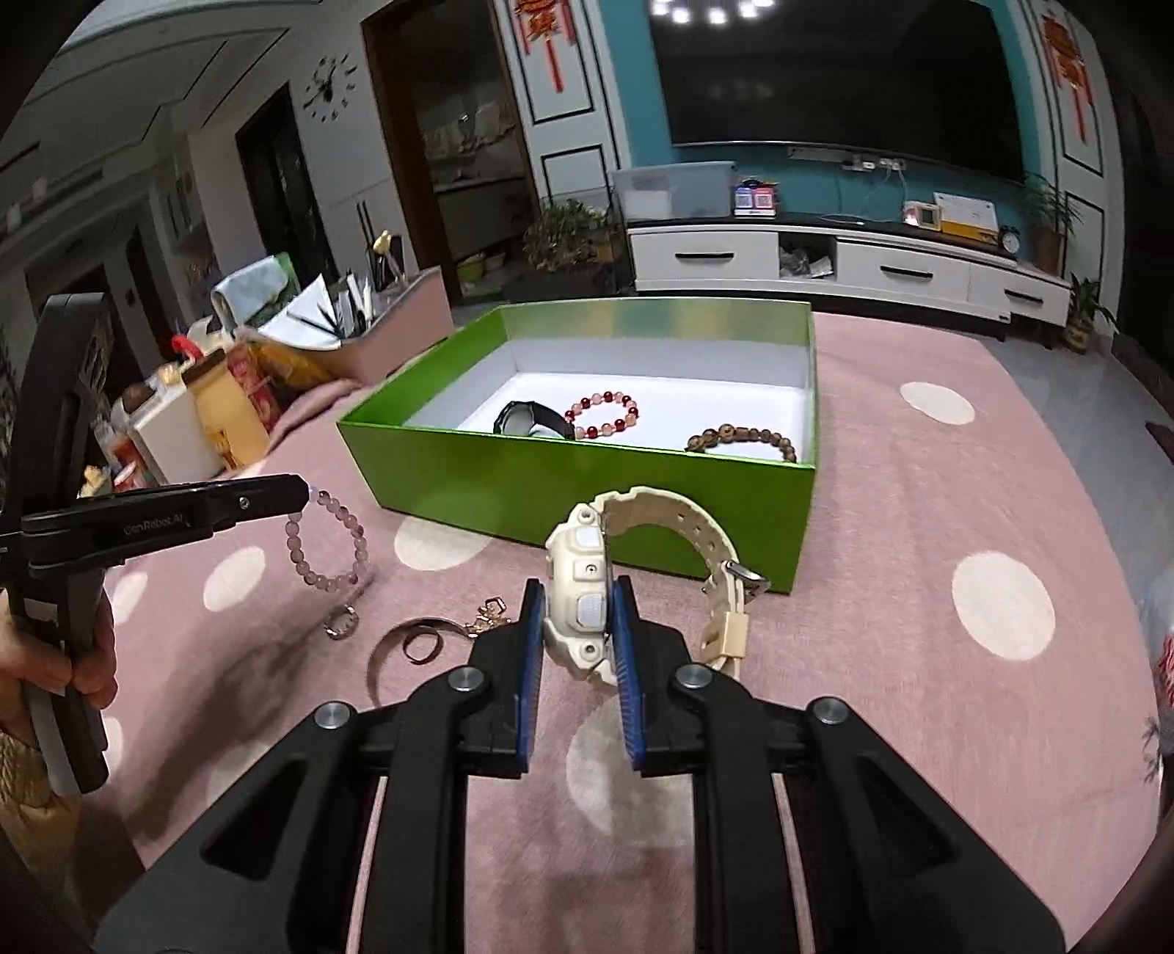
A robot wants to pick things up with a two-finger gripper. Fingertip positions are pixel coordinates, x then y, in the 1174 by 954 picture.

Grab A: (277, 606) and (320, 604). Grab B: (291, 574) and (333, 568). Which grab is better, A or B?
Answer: B

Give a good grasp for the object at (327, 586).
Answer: [[293, 569], [335, 553]]

